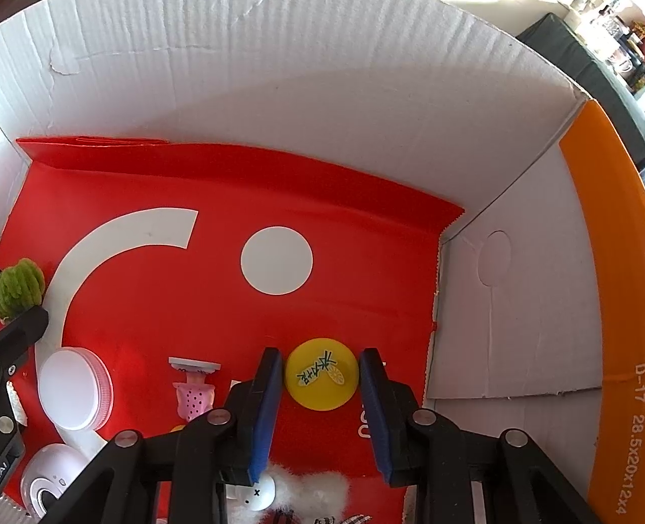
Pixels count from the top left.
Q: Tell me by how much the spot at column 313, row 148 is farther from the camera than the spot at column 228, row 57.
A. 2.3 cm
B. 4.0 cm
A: B.
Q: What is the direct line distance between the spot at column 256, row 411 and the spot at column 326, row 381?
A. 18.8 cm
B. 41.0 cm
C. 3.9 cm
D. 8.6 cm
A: C.
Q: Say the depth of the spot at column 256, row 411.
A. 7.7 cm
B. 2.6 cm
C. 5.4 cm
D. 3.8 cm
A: A.
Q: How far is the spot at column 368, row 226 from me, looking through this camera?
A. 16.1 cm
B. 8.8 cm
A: A.
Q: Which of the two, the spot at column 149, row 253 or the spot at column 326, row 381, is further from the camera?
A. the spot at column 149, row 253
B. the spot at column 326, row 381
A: A.
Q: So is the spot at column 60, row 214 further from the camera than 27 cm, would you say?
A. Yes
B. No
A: B.
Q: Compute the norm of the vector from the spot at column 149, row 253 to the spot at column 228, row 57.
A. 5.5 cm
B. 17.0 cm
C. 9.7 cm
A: C.
